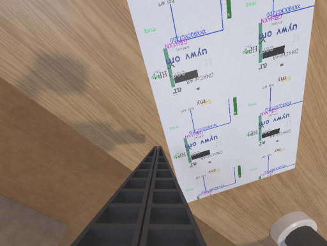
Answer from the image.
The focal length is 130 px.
Tell me which of pixel <62, 84> and pixel <312, 43> sits nearer to the lens.
[A] pixel <312, 43>
[B] pixel <62, 84>
Answer: B
Find the depth of pixel <77, 116>.
[A] 15.5 cm
[B] 7.8 cm
Answer: A
I want to know how far pixel <100, 67> is from the camera.
[A] 14.2 cm
[B] 25.4 cm
Answer: A
I want to know how far pixel <120, 14> is from the camera.
[A] 2.8 cm
[B] 6.0 cm
[C] 13.0 cm
Answer: C
Which one's further back, pixel <221, 181> or pixel <107, 89>?
[A] pixel <221, 181>
[B] pixel <107, 89>
Answer: A
